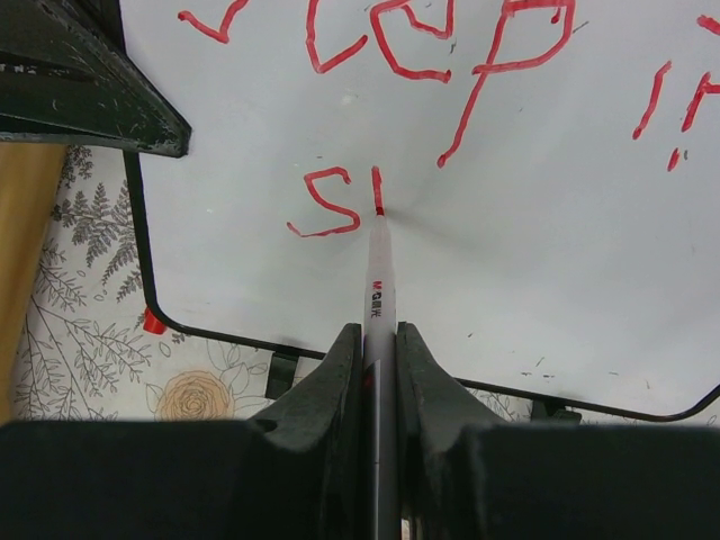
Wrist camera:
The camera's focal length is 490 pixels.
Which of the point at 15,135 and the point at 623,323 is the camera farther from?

The point at 623,323.

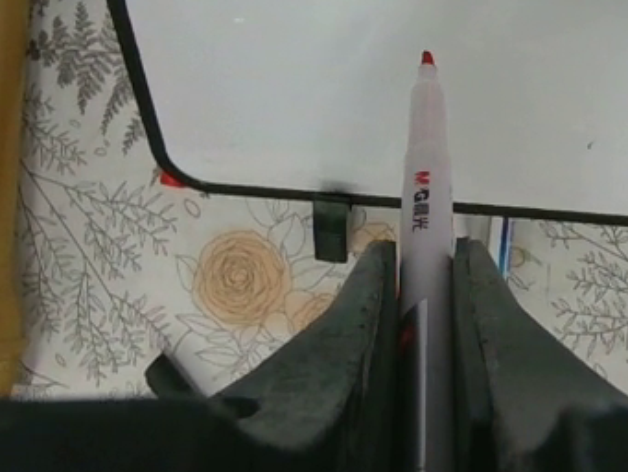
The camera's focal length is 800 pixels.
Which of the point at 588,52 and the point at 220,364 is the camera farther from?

The point at 220,364.

